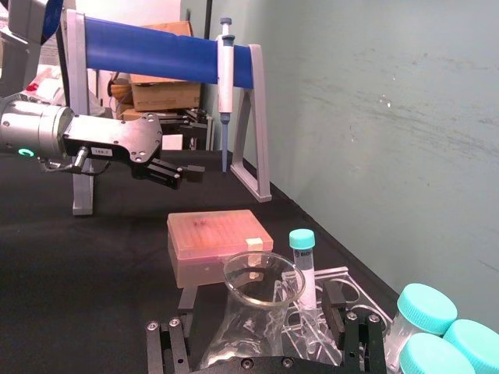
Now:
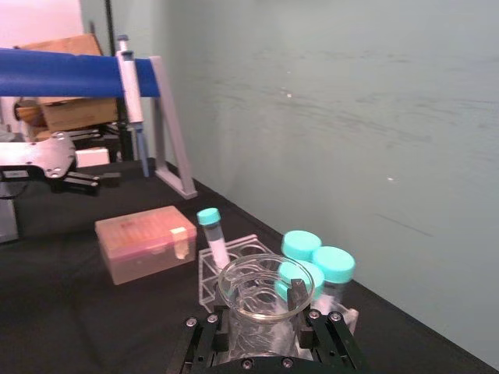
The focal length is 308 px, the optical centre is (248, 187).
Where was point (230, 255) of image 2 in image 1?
[316, 289]
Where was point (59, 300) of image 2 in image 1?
[120, 292]
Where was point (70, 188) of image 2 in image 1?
[151, 175]
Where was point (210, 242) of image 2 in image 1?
[301, 270]
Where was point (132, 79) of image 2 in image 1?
[228, 67]
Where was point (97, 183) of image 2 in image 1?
[179, 175]
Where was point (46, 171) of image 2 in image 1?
[131, 153]
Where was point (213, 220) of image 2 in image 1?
[307, 246]
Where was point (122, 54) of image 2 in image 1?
[223, 38]
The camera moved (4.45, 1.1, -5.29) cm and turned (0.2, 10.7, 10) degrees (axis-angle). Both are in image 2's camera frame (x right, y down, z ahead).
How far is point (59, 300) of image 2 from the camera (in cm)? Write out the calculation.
Same point in image 1: (120, 292)
Lens distortion: small
Corrected for the turn = (120, 292) rotated by (-0.2, -10.7, -10) degrees = (69, 332)
Shift in y = 332 - 300 = 32 px
Pixels from centre = 332 - 187 = 145 px
Depth = (focal length * move down - pixels from centre * move ahead) / shift = (308 * 1.1 - 145 * (-5.29)) / 32 = (338.8 - (-767.05)) / 32 = 1105.85 / 32 = 34.6 cm
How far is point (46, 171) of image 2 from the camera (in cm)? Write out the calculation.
Same point in image 1: (131, 153)
Lens distortion: small
Corrected for the turn = (131, 153) rotated by (-0.2, -10.7, -10) degrees = (55, 179)
Shift in x = 55 - 46 = 9 px, too small to triangulate
Estimated depth ≈ 34.4 cm
